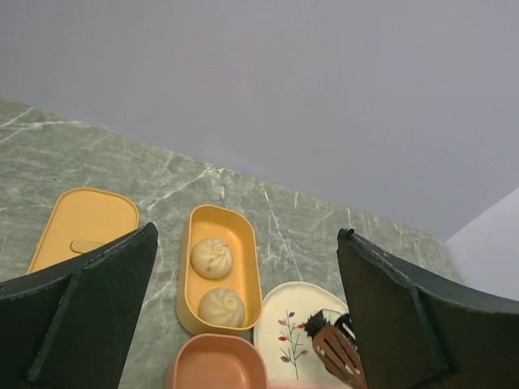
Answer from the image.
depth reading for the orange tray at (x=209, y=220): 19.7in
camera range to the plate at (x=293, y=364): 15.9in
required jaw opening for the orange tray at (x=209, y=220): 4.3in
